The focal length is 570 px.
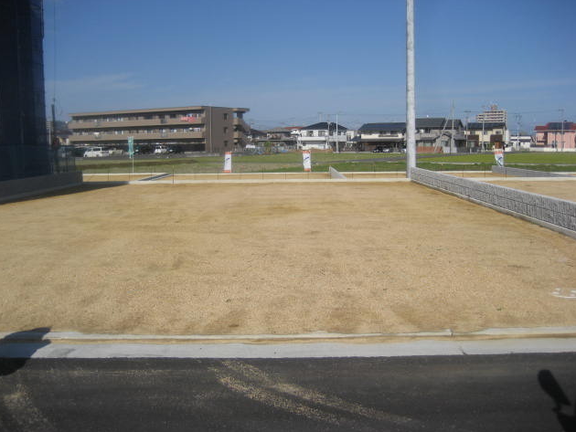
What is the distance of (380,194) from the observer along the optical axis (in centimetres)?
2205

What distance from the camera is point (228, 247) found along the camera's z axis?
1163 cm

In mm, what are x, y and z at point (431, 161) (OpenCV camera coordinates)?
(14664, -5621, 58348)

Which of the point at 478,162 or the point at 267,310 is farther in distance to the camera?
the point at 478,162

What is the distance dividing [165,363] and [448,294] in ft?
13.8

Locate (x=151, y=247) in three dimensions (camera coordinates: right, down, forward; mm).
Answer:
(-2844, 647, 11843)

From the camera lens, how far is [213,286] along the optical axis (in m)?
8.74

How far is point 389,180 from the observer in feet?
92.1

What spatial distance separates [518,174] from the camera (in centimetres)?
3256

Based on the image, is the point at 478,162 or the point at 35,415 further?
the point at 478,162

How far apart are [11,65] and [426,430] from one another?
83.7ft

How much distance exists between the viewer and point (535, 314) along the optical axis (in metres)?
7.11

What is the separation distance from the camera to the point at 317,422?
449 cm

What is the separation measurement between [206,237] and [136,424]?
846 cm

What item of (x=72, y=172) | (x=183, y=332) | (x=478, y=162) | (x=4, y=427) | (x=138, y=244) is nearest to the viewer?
(x=4, y=427)

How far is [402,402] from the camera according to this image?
4807mm

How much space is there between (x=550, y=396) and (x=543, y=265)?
5.25m

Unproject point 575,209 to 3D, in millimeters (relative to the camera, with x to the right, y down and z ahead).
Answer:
(5864, -130, 11609)

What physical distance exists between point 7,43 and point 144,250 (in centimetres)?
1791

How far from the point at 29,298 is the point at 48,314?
958 mm

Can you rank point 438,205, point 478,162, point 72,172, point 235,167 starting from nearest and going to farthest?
point 438,205 → point 72,172 → point 235,167 → point 478,162

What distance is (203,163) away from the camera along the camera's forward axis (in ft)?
179

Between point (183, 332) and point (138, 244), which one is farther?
point (138, 244)
